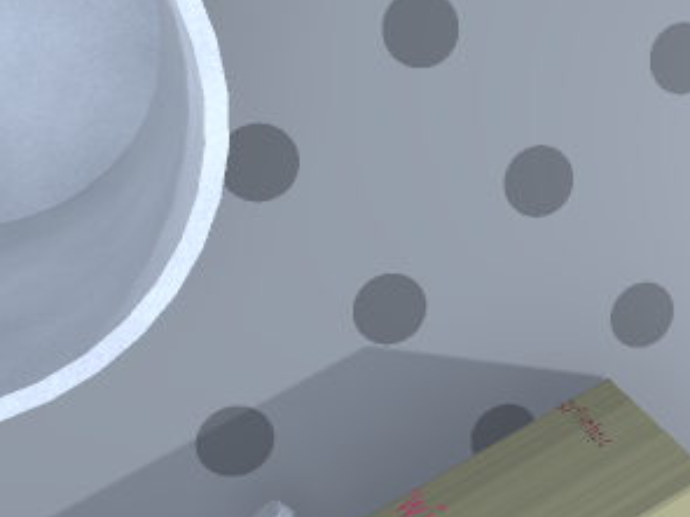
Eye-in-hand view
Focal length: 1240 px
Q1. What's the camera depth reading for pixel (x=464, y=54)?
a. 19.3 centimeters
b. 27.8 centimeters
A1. b

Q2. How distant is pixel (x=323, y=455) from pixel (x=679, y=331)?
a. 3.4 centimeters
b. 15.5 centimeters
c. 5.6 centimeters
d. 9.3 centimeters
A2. d

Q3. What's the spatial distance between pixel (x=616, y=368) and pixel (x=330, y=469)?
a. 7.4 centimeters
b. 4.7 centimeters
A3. a

